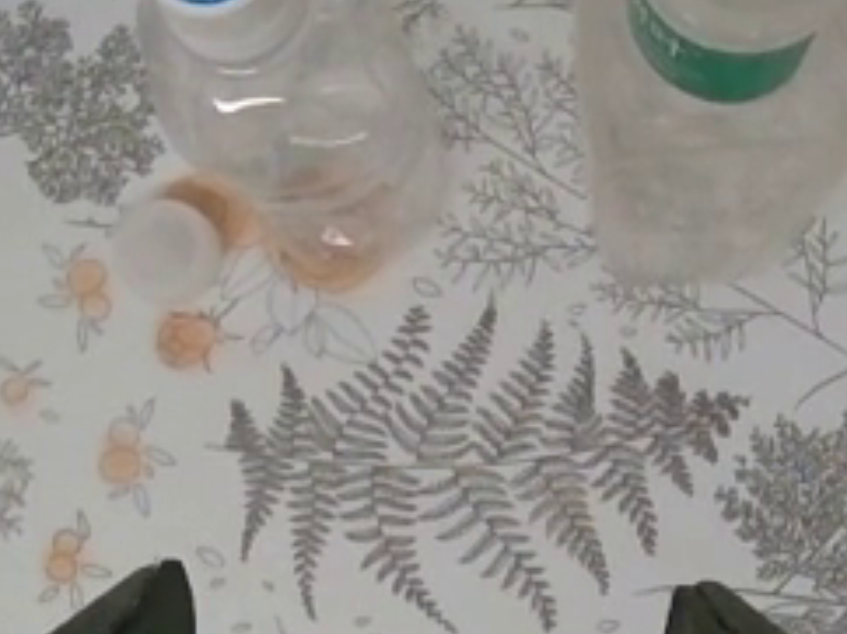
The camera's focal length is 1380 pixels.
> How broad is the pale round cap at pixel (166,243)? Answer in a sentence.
The pale round cap at pixel (166,243) has a width of 3.5 cm.
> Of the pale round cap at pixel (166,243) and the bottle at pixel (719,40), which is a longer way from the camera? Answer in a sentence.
Of the two, the pale round cap at pixel (166,243) and the bottle at pixel (719,40), the farther is the pale round cap.
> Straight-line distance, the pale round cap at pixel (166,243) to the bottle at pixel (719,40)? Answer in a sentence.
The vector from the pale round cap at pixel (166,243) to the bottle at pixel (719,40) has a length of 22.4 cm.
